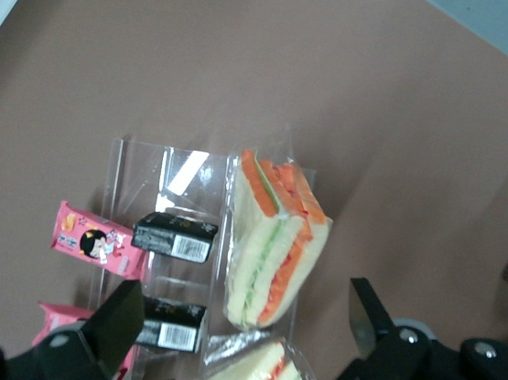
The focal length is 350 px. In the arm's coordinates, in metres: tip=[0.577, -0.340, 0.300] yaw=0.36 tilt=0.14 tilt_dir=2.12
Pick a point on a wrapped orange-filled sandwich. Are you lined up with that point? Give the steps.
Wrapped orange-filled sandwich: pixel (275, 247)
Going straight down, the gripper lands at: (260, 245)
Offset right in the picture ≈ 0.010 m
Offset up in the picture ≈ -0.003 m
Picture right, in the arm's axes = (cos(yaw), sin(yaw)) = (cos(0.36), sin(0.36)) = (0.936, 0.352)
Picture up, in the arm's axes = (-sin(yaw), cos(yaw)) = (-0.352, 0.936)
Move = offset right * picture right + offset up * picture up = 0.010 * (0.936, 0.352) + (-0.003) * (-0.352, 0.936) = (0.010, 0.001) m
New position = tip + move = (0.577, -0.340) + (0.010, 0.001) = (0.587, -0.339) m
Length of the move = sqrt(0.010^2 + 0.001^2) = 0.010 m
Lined up (within 0.02 m)? 0.010 < 0.02, so yes
